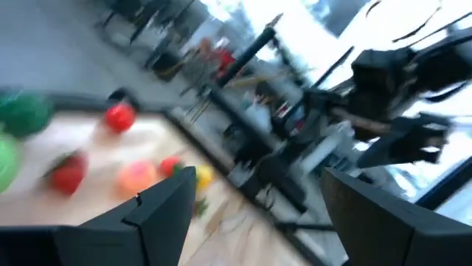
> Which has less clearance from the photo's top edge, the red fruit @ (120, 117) or the orange toy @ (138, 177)?
the red fruit
> Suppose two grippers wait at opposite side edges of the image. Which one, right or left, has the longer reach to the red fruit @ (120, 117)?
right
> Which image direction, left or right, takes a centred tool away from the orange toy?
right
> Taking the gripper as zero, is the red fruit @ (120, 117)'s sideways error toward the camera's left or right?
left
> Would the orange toy be cut away before the middle if you cropped the photo bit by bit from its right side?
no
